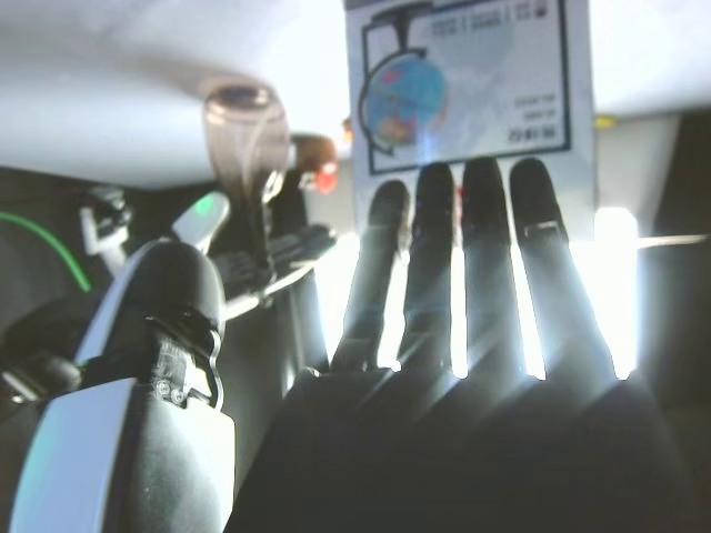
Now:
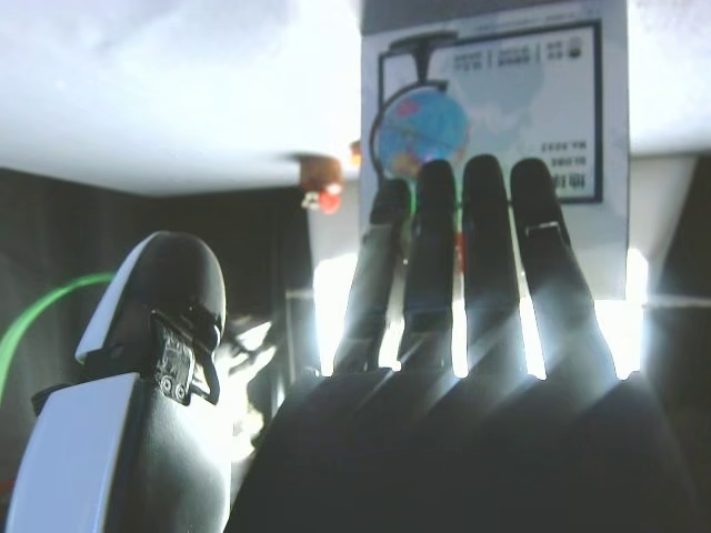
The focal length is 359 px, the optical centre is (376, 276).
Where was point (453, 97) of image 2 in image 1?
[433, 62]
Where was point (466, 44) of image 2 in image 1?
[441, 12]
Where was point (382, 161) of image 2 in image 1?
[371, 127]
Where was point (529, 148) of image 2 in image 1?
[503, 105]
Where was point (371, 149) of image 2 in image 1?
[360, 117]
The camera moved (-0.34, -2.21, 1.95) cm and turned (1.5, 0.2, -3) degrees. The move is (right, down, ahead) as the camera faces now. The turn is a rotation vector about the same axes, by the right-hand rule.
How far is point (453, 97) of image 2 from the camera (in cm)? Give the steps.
Match in image 1: (433, 62)
Lens distortion: small
With the camera's turn undone = (433, 62) rotated by (-1.5, -0.2, 3) degrees = (442, 78)
Shift in y = 78 - 97 = -19 px
Pixels from centre = 78 - 276 = -198 px
Depth = (focal length * move down - pixels from centre * move ahead) / shift = (359 * (-2.21) - (-198) * 1.95) / (-19) = (-793.39 - (-386.1)) / (-19) = -407.29 / (-19) = 21.4 cm
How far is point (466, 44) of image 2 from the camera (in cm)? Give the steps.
Match in image 1: (441, 12)
Lens distortion: small
With the camera's turn undone = (441, 12) rotated by (-1.5, -0.2, 3) degrees = (452, 30)
Shift in x = 452 - 466 = -14 px
Pixels from centre = 452 - 376 = 76 px
Depth = (focal length * move right - pixels from centre * move ahead) / shift = (359 * (-0.34) - 76 * 1.95) / (-14) = (-122.06 - 148.2) / (-14) = -270.26 / (-14) = 19.3 cm
